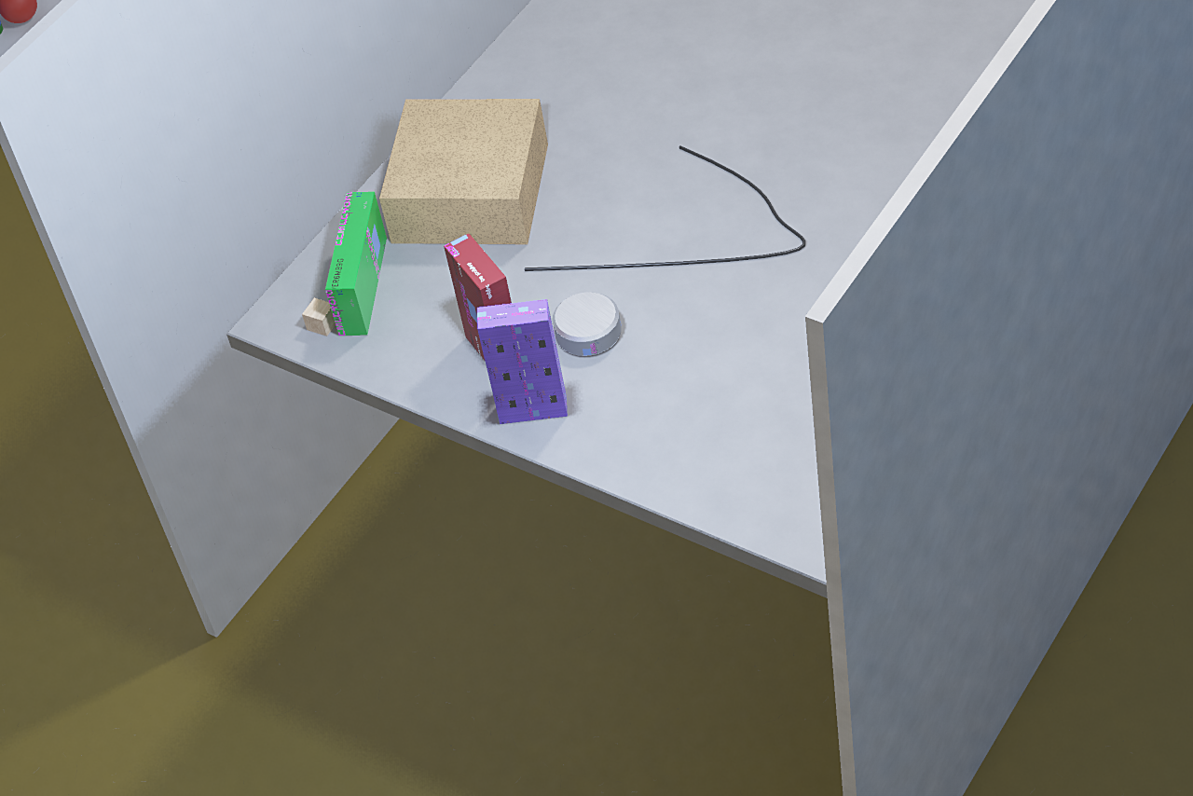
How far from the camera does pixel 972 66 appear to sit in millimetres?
3231

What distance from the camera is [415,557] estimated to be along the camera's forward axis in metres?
3.88

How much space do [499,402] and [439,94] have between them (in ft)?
3.60

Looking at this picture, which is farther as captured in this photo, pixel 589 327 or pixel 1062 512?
pixel 1062 512

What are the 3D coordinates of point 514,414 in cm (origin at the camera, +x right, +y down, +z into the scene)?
(-10.2, 2.0, 289.4)

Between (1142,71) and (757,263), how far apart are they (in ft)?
1.78

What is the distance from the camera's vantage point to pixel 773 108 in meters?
3.22

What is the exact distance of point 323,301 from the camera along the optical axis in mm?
3041

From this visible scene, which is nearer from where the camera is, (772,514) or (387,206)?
(772,514)

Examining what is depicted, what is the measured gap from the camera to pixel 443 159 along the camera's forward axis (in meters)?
3.11

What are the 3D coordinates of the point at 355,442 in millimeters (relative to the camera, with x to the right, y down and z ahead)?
(-409, 75, 3990)

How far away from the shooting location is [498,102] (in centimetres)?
317.0

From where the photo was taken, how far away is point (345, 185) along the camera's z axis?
369.6 centimetres

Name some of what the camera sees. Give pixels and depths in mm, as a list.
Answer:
- can (586, 323): 2954 mm
- box (465, 171): 3090 mm

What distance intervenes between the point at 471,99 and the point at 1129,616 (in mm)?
1323

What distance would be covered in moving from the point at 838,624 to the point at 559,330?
0.53 m

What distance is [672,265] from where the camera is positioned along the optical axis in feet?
10.00

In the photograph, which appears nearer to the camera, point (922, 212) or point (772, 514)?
point (922, 212)
